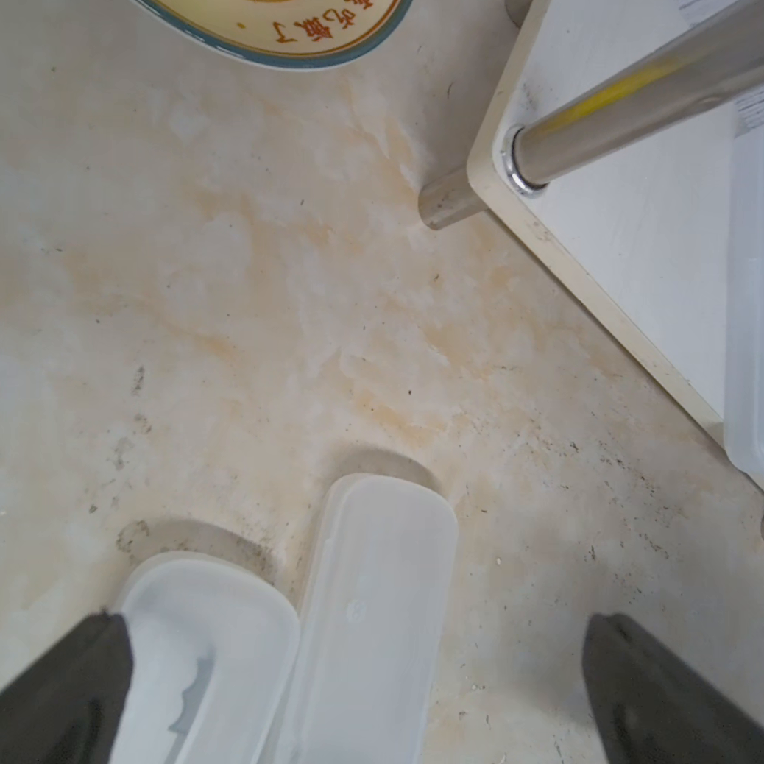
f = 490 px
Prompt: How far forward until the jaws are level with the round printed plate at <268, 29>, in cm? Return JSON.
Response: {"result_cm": 19.2}

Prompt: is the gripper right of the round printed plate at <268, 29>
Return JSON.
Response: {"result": true}

